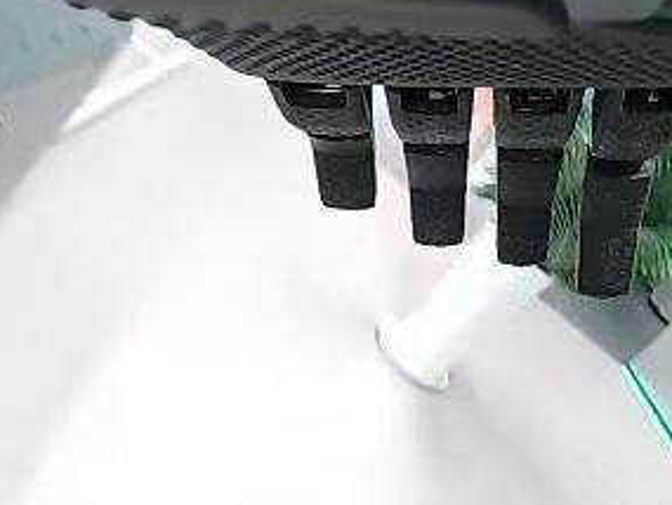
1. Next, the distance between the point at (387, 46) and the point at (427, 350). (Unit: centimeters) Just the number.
154.0
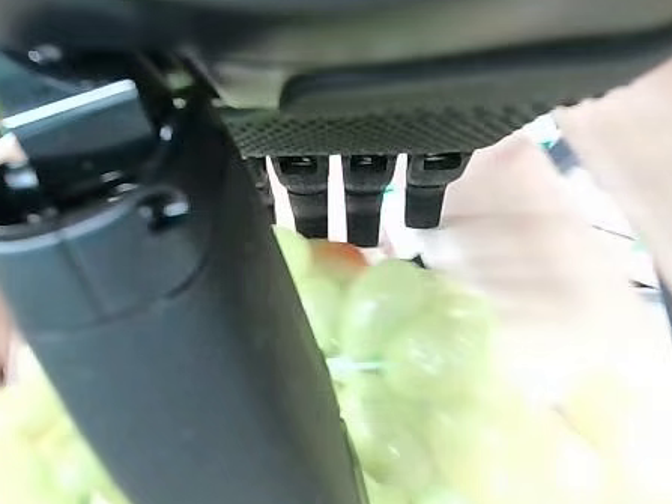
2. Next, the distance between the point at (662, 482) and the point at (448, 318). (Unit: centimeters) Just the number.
6.1
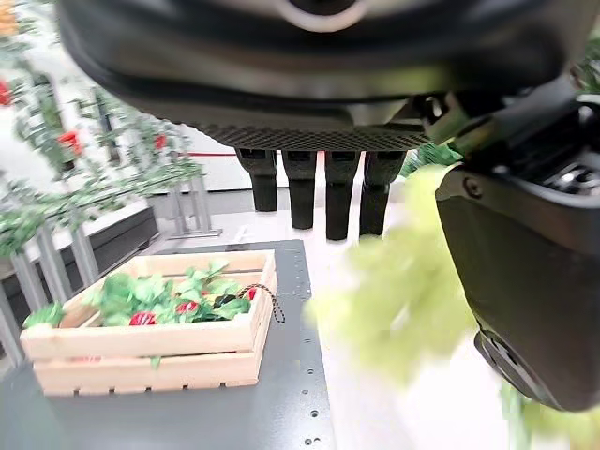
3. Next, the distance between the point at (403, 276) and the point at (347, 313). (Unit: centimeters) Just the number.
4.0
